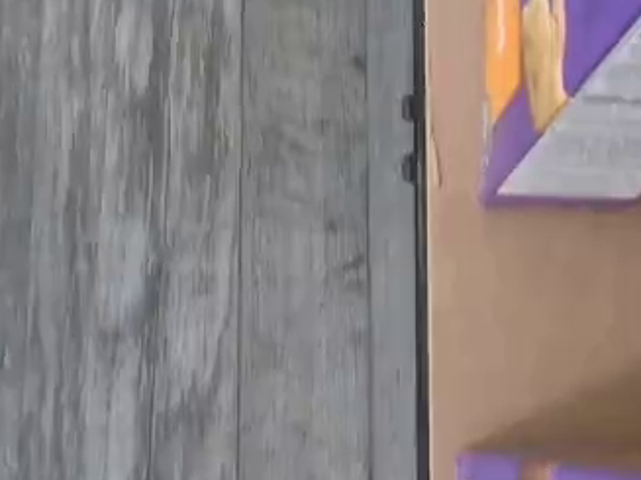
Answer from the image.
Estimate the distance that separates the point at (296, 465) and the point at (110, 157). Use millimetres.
The distance is about 130 mm.
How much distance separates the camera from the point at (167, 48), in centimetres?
44.3 cm.
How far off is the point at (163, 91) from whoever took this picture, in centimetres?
Close to 44.0 cm.
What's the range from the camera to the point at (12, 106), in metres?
About 0.439 m from the camera.
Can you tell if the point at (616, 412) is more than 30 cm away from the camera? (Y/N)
Y
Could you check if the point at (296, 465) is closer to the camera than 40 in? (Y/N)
Y
